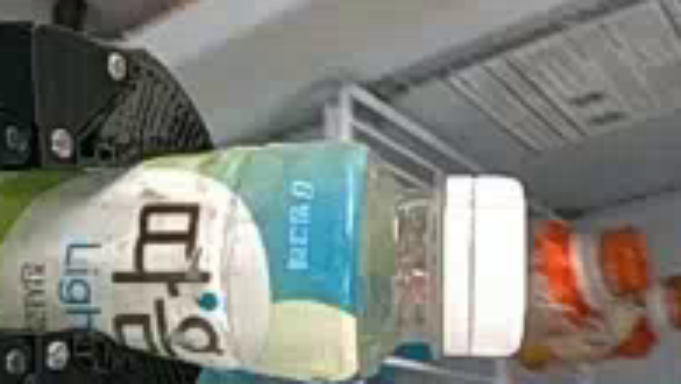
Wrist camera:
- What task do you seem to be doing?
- I seem to be gripping a drink bottle to move it.
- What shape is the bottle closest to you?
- Roughly cylindrical
- Which of the point at (26, 12) or the point at (570, 347) is the shorter distance from the camera?
- The point at (570, 347)
- Let me check the distance from the point at (137, 144) to the point at (179, 179).
- 0.5 in
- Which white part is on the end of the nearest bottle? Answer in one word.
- Cap
- what is distance between the bottle at pixel (274, 249) and the point at (633, 120)
- 16.6 in
- Is the bottle at pixel (274, 249) less than 10 in away from where the picture was taken? True or false?
- True
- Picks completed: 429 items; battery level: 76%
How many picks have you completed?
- I have completed 429 picks.
